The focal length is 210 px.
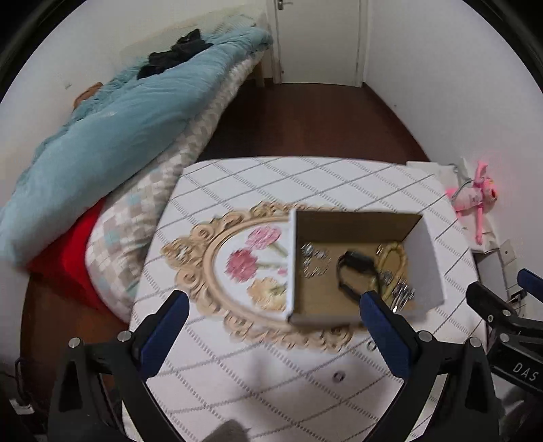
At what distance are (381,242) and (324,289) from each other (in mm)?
114

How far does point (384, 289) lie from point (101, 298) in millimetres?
487

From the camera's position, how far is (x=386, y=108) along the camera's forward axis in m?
1.330

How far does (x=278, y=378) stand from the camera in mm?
200

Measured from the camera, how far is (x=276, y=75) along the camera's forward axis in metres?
1.707

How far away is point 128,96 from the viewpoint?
339 mm

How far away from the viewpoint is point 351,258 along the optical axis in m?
0.244

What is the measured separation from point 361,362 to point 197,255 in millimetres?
270

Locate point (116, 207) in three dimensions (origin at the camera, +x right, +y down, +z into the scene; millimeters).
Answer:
(-305, -45, 321)

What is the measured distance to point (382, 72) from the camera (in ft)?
3.971

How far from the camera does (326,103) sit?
1.479 metres

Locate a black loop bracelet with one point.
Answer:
(353, 272)

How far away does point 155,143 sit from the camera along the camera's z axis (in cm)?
38.3

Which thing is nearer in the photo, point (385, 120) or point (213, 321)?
point (213, 321)

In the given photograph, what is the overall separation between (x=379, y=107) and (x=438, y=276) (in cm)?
187.9

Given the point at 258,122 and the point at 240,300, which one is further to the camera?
the point at 258,122

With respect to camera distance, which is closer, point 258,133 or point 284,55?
point 258,133

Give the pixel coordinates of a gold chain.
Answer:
(390, 258)

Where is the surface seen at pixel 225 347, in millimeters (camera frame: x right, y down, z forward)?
(-59, 144, 223)
